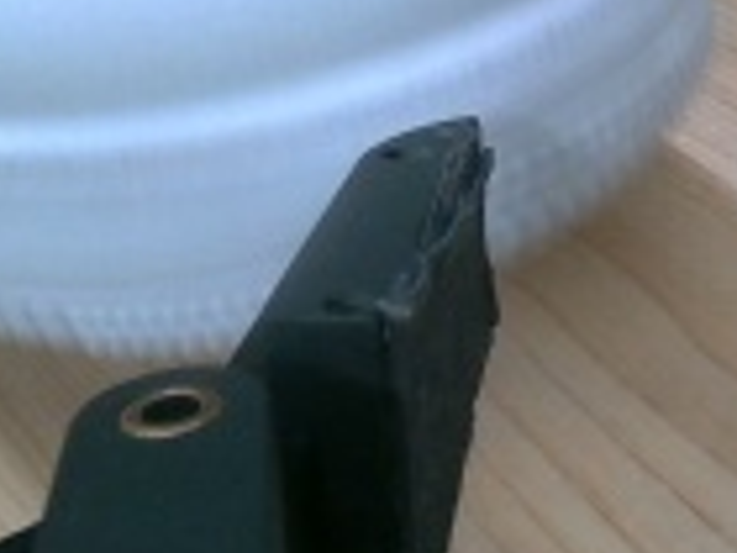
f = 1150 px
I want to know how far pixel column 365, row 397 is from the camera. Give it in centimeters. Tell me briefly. The depth of pixel column 365, row 397 is 7.3 cm.
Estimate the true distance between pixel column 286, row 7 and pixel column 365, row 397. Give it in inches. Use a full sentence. The direct distance between pixel column 286, row 7 and pixel column 365, row 397 works out to 2.2 in.
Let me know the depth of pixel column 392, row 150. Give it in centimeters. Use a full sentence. Pixel column 392, row 150 has a depth from the camera of 10.0 cm.
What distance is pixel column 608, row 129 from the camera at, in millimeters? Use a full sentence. The camera is separated from pixel column 608, row 129 by 131 mm.
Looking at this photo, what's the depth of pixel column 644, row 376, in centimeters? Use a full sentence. Relative to the camera, pixel column 644, row 376 sits at a depth of 17.3 cm.
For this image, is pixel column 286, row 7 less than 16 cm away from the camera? yes
